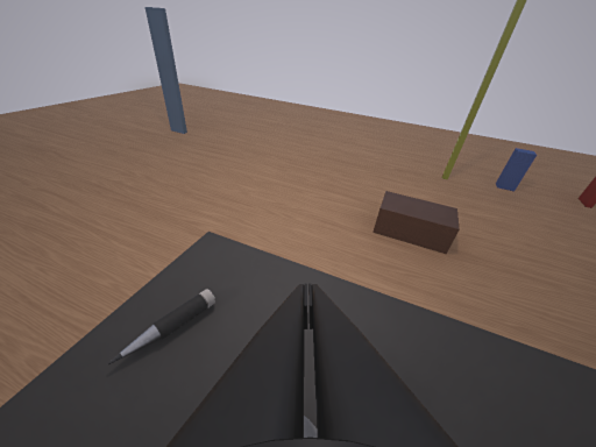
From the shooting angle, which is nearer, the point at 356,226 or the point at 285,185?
the point at 356,226

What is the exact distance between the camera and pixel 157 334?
23.0 cm

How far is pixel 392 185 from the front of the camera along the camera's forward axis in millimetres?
2358

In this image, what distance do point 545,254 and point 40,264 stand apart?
293.4cm

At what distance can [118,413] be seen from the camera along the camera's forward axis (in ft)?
0.633

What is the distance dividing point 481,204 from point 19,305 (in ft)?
9.695

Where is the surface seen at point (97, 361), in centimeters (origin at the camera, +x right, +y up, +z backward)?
(-16.5, -11.3, -22.1)

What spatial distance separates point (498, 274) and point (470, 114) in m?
1.363

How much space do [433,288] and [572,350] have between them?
0.590 m

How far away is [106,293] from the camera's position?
49.95 inches

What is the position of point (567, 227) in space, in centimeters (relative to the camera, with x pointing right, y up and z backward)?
(200.4, -3.0, -200.1)

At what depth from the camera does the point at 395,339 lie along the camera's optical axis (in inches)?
10.01

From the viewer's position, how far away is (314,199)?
2.082 m

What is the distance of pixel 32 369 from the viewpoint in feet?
3.236

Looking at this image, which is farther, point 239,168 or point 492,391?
point 239,168

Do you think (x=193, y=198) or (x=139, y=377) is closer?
(x=139, y=377)

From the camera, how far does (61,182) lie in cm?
204.0
